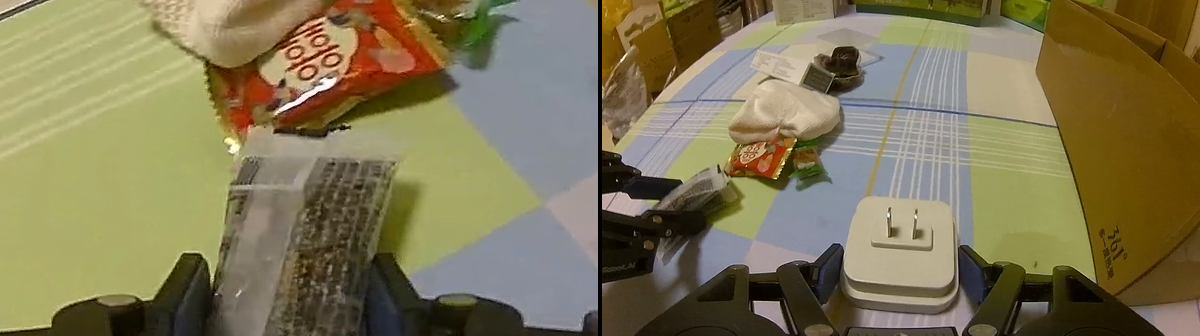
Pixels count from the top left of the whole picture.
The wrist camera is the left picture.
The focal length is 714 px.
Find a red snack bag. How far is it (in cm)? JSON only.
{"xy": [337, 70], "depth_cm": 20.0}
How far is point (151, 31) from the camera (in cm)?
24.7
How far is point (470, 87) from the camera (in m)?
0.211
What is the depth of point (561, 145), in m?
0.192
